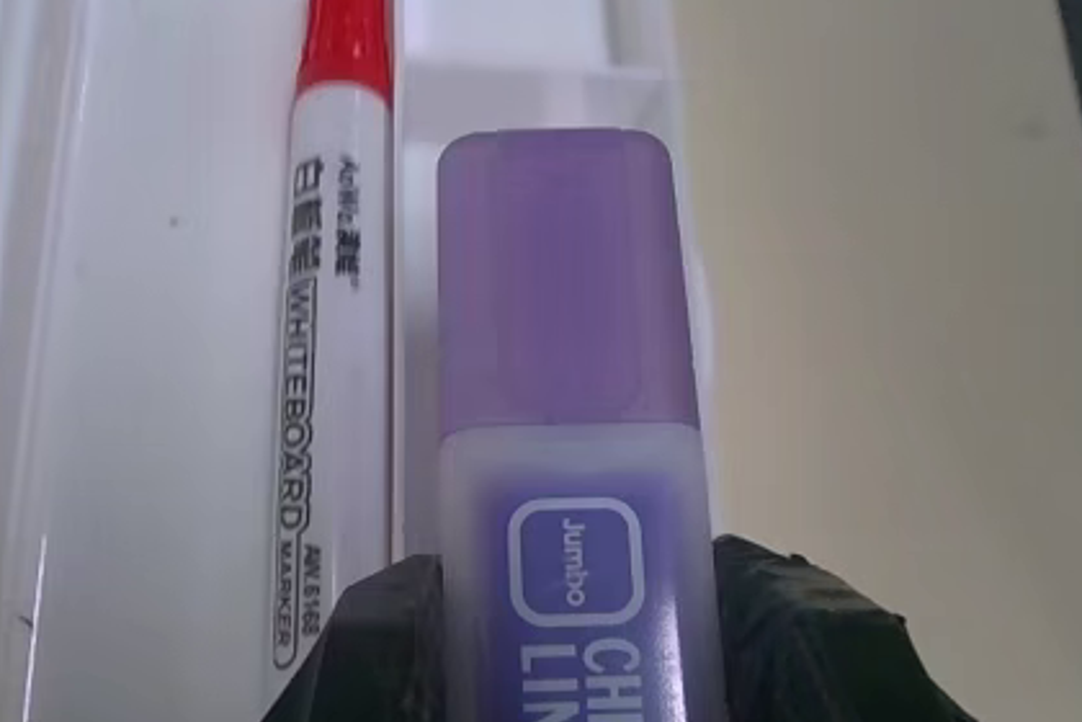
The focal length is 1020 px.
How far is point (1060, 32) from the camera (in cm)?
17.4
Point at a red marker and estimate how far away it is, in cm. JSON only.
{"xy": [318, 388], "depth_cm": 12.6}
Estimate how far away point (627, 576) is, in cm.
8.4
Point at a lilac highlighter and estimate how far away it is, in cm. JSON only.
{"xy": [573, 651], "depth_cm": 8.1}
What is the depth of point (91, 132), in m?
0.14
